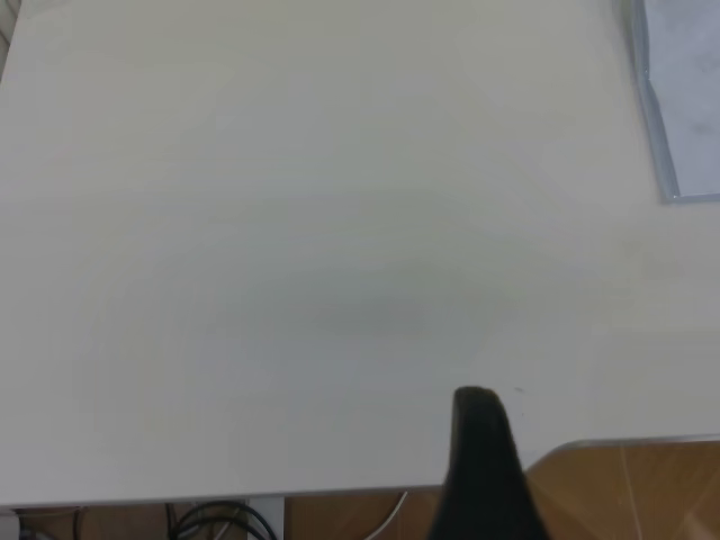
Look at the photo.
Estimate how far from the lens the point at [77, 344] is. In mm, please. 496 millimetres, roughly.
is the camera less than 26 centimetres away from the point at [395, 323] No
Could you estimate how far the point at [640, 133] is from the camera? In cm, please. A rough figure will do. 56 centimetres, roughly.
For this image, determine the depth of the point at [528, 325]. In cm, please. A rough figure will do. 49 centimetres, roughly.
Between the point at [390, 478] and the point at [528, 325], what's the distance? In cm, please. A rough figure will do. Best guess: 14 centimetres.
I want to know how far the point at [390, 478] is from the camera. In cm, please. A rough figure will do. Around 45 centimetres.
